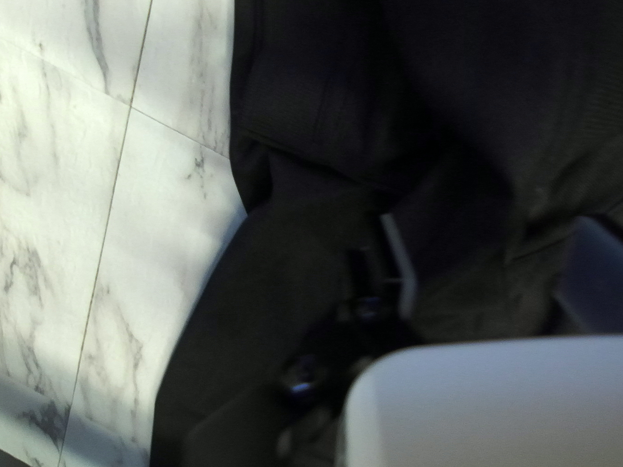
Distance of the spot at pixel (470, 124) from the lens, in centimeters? approx. 15.5 cm
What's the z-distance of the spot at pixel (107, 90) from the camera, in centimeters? approx. 22.7 cm
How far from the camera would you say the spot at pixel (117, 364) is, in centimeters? approx. 34.9 cm
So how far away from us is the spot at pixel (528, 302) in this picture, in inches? approx. 8.5 in
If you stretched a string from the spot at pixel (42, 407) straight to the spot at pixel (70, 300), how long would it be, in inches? approx. 6.4 in
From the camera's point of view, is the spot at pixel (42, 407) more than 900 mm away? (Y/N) N
